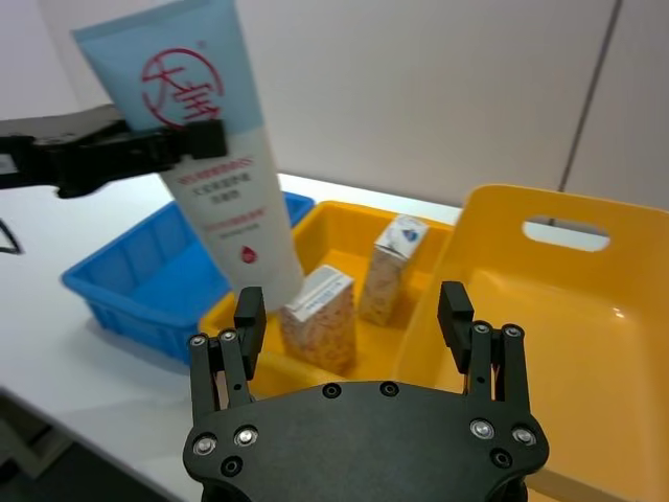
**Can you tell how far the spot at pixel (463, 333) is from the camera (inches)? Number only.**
6.1

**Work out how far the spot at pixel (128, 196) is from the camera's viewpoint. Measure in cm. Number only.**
69.1

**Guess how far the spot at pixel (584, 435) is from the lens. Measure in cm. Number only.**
31.8

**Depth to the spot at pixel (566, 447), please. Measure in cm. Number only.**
31.2

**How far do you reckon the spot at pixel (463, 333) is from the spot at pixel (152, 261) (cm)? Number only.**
44.3

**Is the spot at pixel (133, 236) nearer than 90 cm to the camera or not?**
Yes

